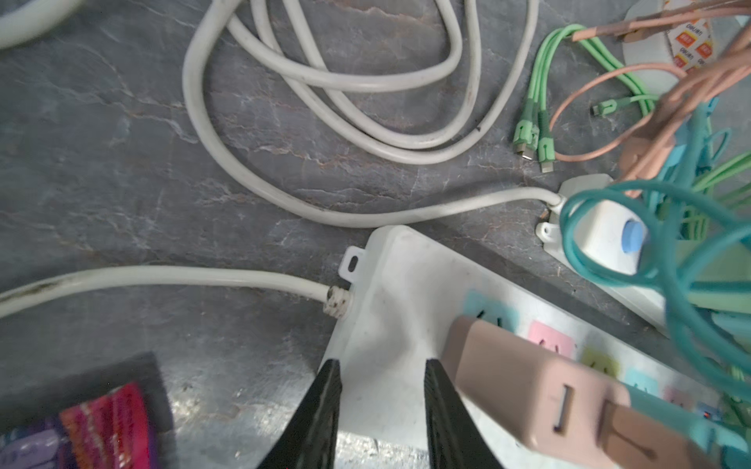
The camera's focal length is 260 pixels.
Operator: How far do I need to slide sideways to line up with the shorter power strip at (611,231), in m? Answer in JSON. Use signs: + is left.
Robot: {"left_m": -0.142}
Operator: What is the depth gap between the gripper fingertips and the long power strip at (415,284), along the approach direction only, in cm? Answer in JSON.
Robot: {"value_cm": 2.5}
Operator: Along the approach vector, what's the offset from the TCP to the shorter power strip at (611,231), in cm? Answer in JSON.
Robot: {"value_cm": 7.9}
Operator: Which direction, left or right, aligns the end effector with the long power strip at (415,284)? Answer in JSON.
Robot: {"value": "right"}
